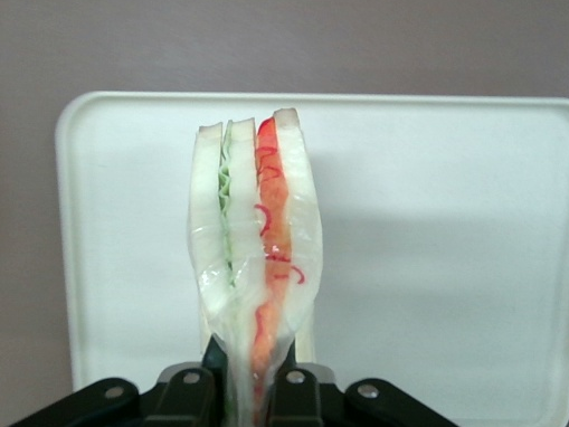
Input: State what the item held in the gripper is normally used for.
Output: It looks like a sandwich, which is normally eaten as food.
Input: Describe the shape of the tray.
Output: The tray is rectangular with rounded corners.
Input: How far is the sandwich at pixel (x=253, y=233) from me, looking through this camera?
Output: Roughly 16.1cm.
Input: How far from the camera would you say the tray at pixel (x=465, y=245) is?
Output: About 31.8cm.
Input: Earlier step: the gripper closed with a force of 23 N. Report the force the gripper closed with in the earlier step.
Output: The gripper closed with a force of 23 N.
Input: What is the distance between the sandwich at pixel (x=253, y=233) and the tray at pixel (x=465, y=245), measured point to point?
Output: The distance is about 21.4cm.
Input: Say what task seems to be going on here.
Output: The gripper seems to be picking up a wrapped sandwich from a tray or placing it there.
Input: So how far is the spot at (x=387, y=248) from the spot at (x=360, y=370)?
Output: Approximately 9.8cm.
